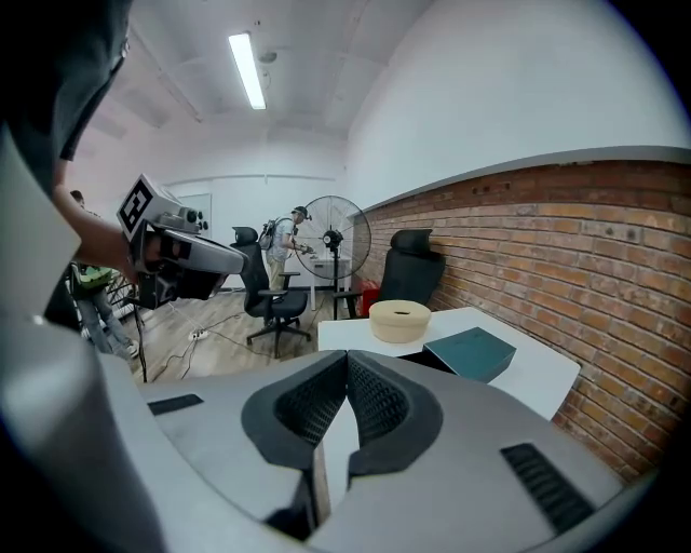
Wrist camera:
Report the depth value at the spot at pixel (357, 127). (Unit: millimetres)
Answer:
It's about 2145 millimetres away.
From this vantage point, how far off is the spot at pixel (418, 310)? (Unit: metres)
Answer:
0.559 metres or so.
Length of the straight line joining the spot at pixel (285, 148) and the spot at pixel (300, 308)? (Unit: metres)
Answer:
Around 3.028 metres.
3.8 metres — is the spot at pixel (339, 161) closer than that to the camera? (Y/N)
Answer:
Y.
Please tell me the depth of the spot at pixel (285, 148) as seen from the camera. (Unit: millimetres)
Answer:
Looks like 2595 millimetres.
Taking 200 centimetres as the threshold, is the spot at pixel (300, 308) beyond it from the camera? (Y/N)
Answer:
N.
